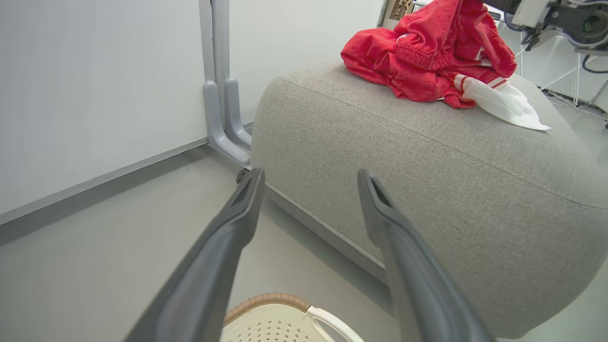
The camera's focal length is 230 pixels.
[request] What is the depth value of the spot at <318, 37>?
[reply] ~0.864 metres
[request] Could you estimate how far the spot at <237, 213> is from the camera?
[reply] ~0.077 metres
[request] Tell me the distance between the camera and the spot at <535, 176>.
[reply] ~0.250 metres
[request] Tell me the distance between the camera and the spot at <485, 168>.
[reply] ~0.265 metres
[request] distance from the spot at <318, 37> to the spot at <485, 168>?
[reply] ~0.782 metres
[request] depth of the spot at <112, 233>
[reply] ~0.462 metres
